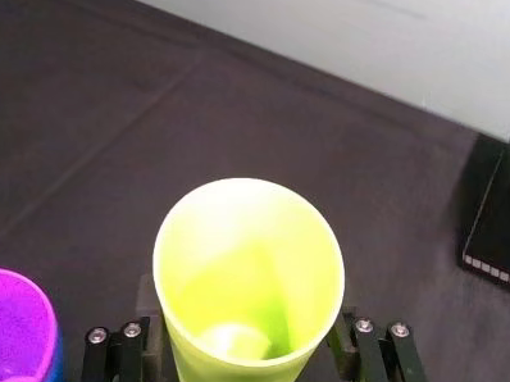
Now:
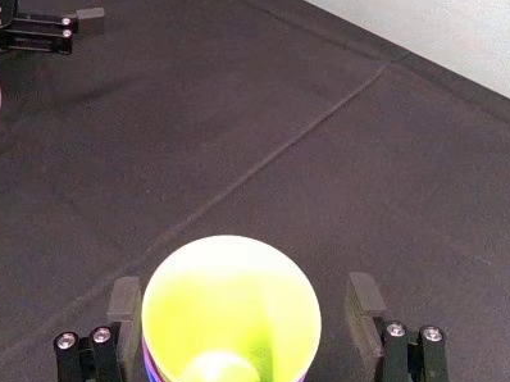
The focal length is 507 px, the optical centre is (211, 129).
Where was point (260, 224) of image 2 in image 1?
[73, 229]
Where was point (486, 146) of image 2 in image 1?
[297, 117]
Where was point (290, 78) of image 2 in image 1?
[110, 77]
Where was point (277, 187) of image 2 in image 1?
[92, 188]
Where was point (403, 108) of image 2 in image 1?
[221, 91]
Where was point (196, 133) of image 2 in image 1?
[9, 146]
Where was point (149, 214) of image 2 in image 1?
out of view
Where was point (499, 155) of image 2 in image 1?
[308, 124]
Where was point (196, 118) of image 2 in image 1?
[9, 130]
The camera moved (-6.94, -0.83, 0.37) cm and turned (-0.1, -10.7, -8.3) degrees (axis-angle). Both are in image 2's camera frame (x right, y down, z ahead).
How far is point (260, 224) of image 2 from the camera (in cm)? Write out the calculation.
Match in image 1: (73, 229)
Lens distortion: small
Corrected for the turn = (73, 229) rotated by (0.1, 10.7, 8.3) degrees = (158, 211)
Shift in x = 158 - 260 = -102 px
Pixels from centre = 158 - 211 = -53 px
Depth = (focal length * move right - pixels from centre * move ahead) / shift = (507 * (-6.94) - (-53) * 0.37) / (-102) = (-3518.58 - (-19.61)) / (-102) = -3498.97 / (-102) = 34.3 cm
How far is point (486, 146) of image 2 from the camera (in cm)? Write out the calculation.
Match in image 1: (297, 117)
Lens distortion: small
Corrected for the turn = (297, 117) rotated by (0.1, 10.7, 8.3) degrees = (399, 136)
Shift in x = 399 - 486 = -87 px
Pixels from centre = 399 - 211 = 188 px
Depth = (focal length * move right - pixels from centre * move ahead) / shift = (507 * (-6.94) - 188 * 0.37) / (-87) = (-3518.58 - 69.56) / (-87) = -3588.14 / (-87) = 41.2 cm
